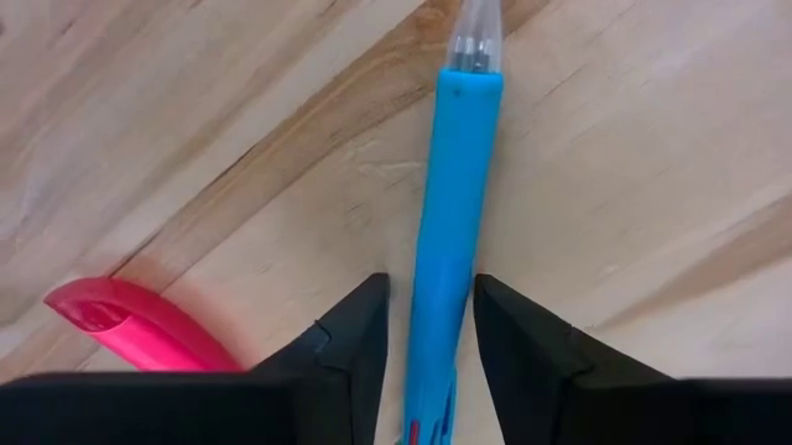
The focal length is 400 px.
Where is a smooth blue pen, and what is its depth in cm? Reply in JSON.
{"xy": [452, 235], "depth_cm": 8.8}
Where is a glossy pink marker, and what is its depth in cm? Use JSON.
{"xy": [136, 328], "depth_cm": 9.6}
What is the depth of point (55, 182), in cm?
8.3
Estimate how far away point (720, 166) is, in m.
0.096
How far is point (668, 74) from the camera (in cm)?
8.4
